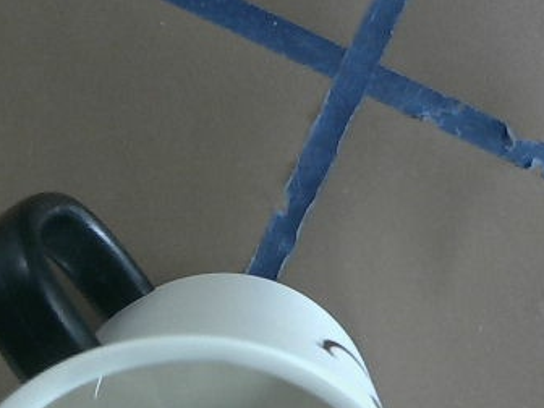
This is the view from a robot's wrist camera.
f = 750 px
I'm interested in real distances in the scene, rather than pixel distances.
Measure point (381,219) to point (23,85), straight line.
110 mm
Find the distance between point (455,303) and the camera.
222 mm
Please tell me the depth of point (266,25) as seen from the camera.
215 mm
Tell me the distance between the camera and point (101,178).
221 mm
